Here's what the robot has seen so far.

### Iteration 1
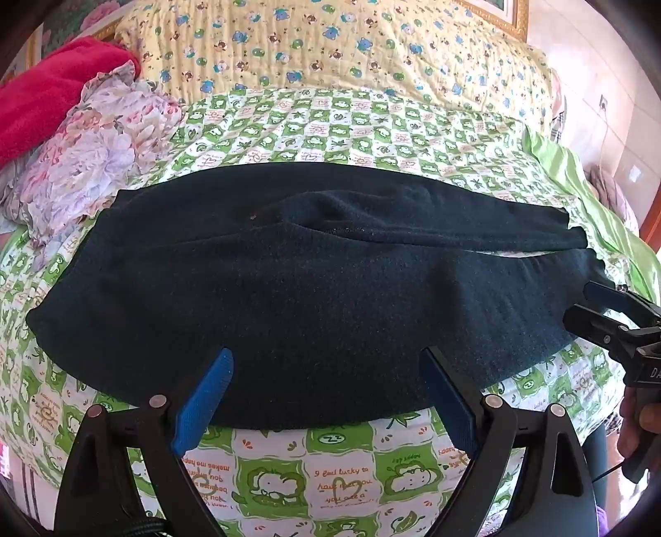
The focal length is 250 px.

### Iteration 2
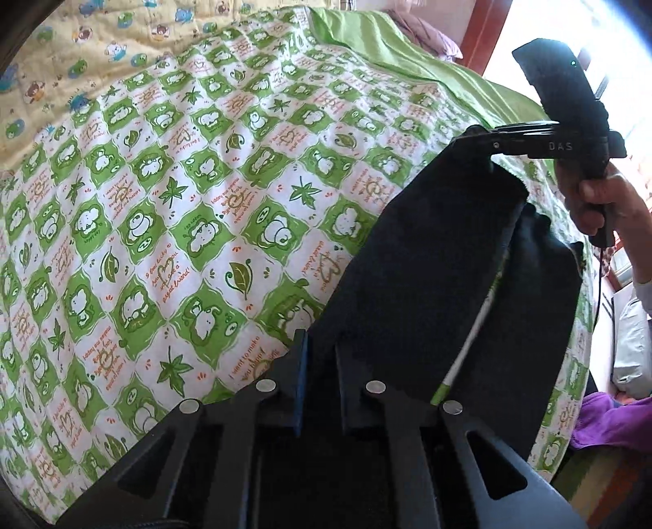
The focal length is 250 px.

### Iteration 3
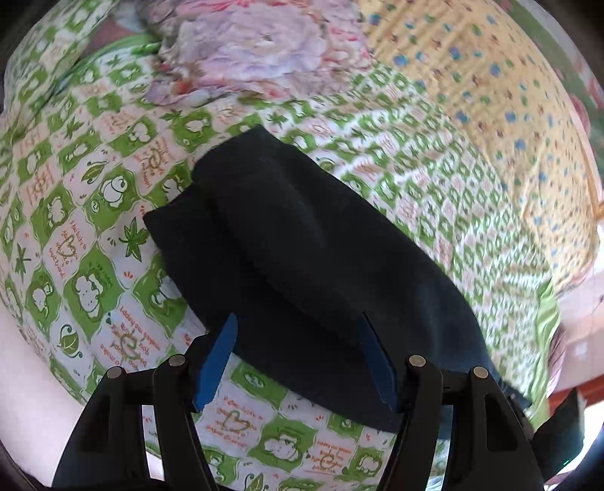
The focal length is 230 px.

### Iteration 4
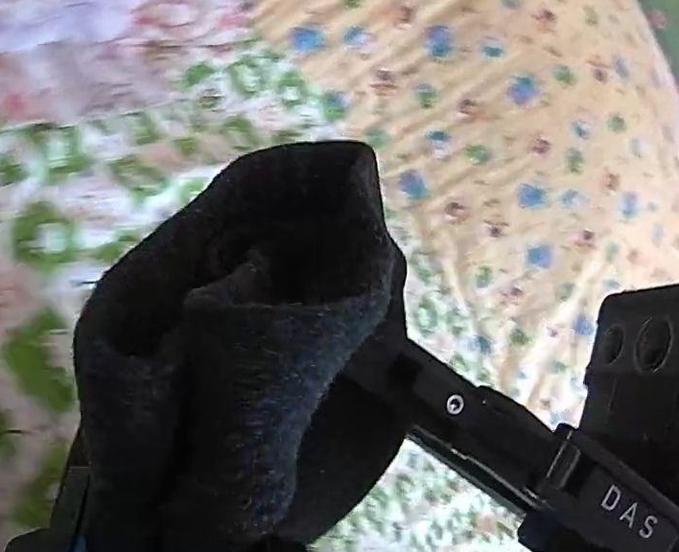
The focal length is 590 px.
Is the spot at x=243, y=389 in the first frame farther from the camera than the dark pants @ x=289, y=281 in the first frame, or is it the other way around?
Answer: The dark pants @ x=289, y=281 in the first frame
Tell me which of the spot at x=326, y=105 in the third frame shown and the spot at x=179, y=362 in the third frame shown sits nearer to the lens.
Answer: The spot at x=179, y=362 in the third frame shown
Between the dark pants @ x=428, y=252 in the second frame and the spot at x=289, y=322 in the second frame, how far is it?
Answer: 10.7 centimetres
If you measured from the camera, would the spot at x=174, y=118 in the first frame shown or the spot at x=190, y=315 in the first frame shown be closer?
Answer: The spot at x=190, y=315 in the first frame shown
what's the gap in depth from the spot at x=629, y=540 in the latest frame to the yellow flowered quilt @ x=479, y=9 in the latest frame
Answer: 44.3 centimetres
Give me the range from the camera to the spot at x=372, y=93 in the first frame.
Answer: 45.1 centimetres
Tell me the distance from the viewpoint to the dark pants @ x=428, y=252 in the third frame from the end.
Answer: 16.8 centimetres
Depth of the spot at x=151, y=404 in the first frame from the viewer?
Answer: 6.2 centimetres
